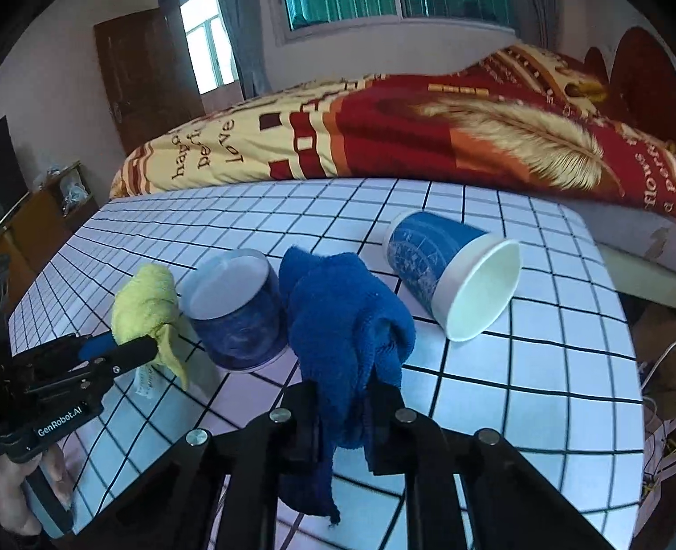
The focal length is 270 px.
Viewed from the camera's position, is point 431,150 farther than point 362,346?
Yes

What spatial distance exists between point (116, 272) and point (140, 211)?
0.231 m

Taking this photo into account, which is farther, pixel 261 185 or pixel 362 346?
pixel 261 185

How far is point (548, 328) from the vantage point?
15.3 cm

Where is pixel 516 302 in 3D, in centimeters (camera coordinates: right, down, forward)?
(13.7, 1.9, 17.7)

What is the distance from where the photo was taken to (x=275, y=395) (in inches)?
6.29

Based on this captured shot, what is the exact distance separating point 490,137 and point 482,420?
34.4cm

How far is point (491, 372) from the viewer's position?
0.143 meters

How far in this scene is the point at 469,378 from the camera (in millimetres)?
144

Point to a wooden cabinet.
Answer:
(47, 207)

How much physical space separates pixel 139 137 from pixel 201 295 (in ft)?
7.920

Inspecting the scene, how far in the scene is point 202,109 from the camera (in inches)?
82.55

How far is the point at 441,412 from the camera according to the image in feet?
0.435

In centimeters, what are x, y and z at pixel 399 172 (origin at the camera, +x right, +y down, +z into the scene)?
(8.6, -14.4, 35.8)

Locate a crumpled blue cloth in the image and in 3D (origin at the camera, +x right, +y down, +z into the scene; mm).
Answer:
(345, 323), at (3, 18, 100)

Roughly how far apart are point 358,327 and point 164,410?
0.560 feet

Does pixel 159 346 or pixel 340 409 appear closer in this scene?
pixel 340 409

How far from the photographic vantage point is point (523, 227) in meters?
0.241

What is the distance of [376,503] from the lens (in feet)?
0.333

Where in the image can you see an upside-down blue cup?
(236, 314)
